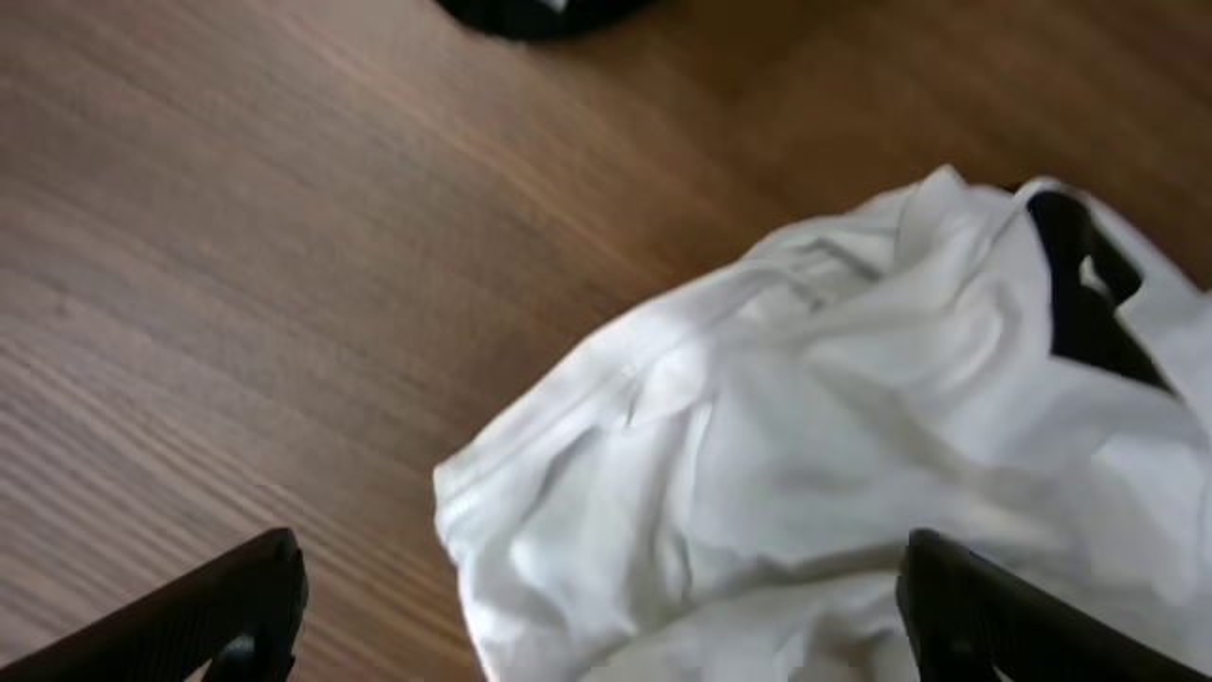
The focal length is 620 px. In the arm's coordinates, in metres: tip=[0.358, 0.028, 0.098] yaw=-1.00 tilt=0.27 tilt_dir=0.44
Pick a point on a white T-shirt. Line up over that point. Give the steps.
White T-shirt: pixel (815, 436)
Going straight down, the gripper lands at: (592, 388)
Error right in the picture ≈ 0.071 m
Error up in the picture ≈ -0.015 m
Picture right, in the arm's axes = (cos(yaw), sin(yaw)) = (cos(-1.00), sin(-1.00)) = (0.540, -0.841)
Picture up, in the arm's axes = (-sin(yaw), cos(yaw)) = (0.841, 0.540)
Move = error right * picture right + error up * picture up = 0.071 * (0.540, -0.841) + (-0.015) * (0.841, 0.540) = (0.026, -0.068) m
Goal = tip + move = (0.358, 0.028) + (0.026, -0.068) = (0.384, -0.040) m
Distance to move = sqrt(0.026^2 + (-0.068)^2) = 0.073 m
Lined up before the move (within 0.02 m)? 0.073 >= 0.02, so no
